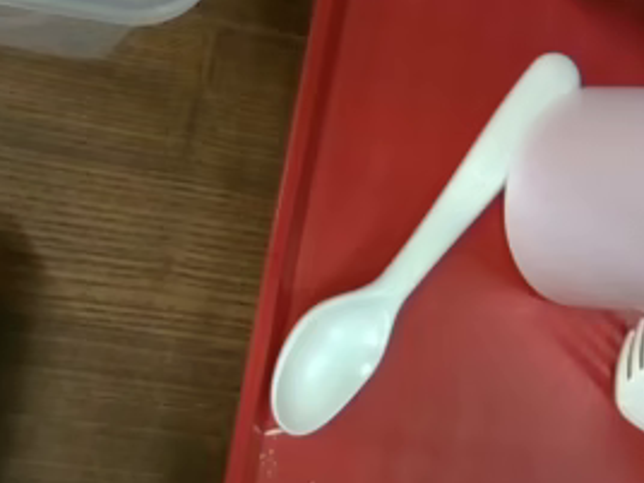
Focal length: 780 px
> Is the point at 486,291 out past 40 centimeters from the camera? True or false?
false
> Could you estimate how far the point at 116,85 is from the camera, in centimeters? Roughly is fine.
Estimated at 25 centimeters.
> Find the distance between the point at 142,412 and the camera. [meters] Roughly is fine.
The depth is 0.25 meters.
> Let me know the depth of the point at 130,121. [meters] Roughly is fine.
Approximately 0.25 meters.
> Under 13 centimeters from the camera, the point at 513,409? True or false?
false
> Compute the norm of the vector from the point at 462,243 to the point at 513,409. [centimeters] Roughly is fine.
Roughly 6 centimeters.
